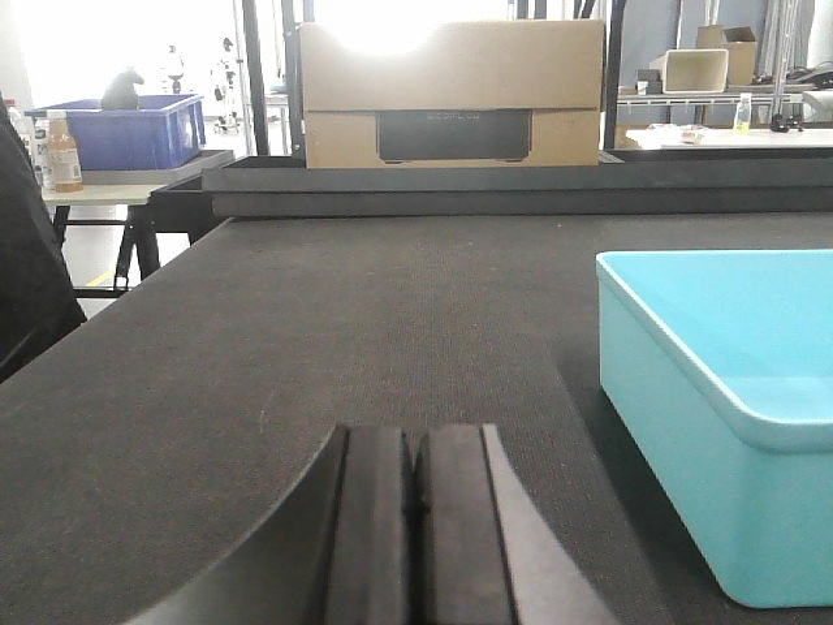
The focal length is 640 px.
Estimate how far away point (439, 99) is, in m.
1.11
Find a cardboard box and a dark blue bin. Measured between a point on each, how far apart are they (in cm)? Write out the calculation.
Cardboard box: at (449, 91), depth: about 110.8 cm
Dark blue bin: at (124, 130), depth: about 172.4 cm
Offset across the image: about 82.4 cm
Depth offset = 172.4 - 110.8 = 61.6 cm
Distance = sqrt(offset across the image^2 + depth offset^2) = sqrt(82.4^2 + 61.6^2) = 102.9 cm
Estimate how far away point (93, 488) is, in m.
0.38
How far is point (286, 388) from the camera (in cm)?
49.7
